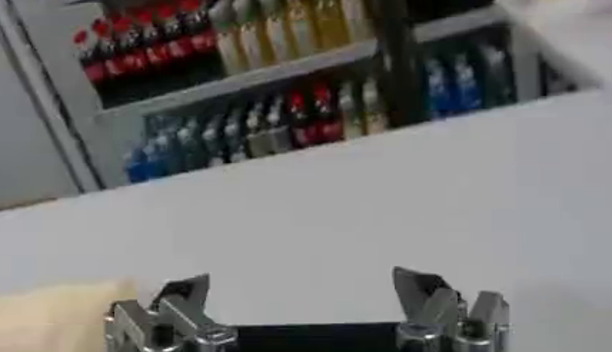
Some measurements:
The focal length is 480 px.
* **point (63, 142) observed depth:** 220.4 cm
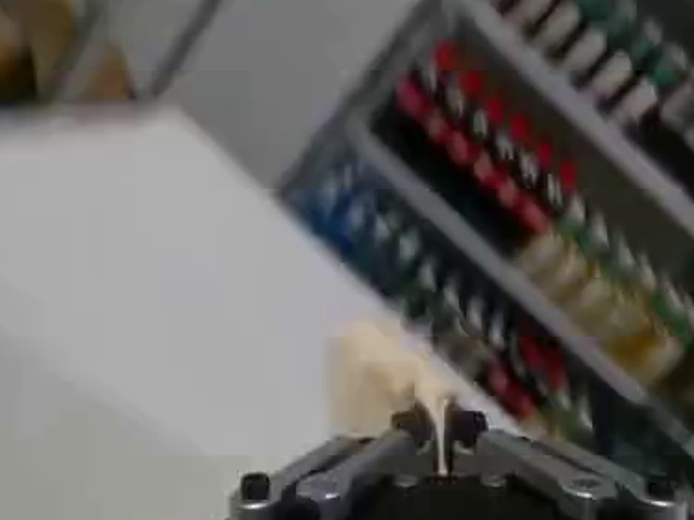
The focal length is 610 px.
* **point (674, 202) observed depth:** 118.7 cm
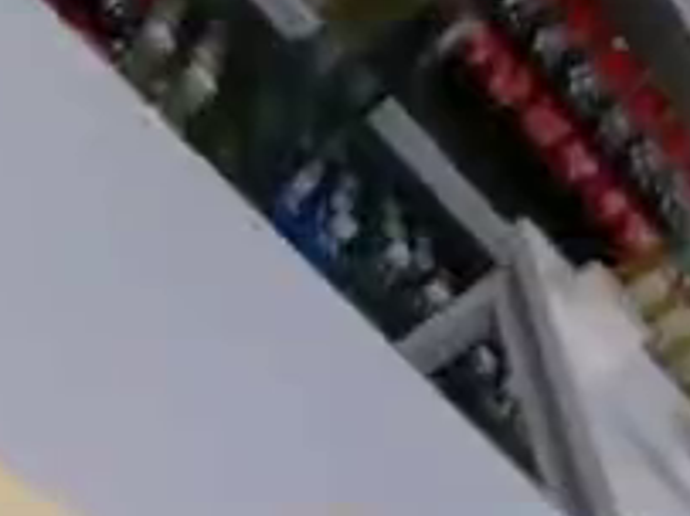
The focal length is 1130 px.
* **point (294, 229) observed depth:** 145.1 cm
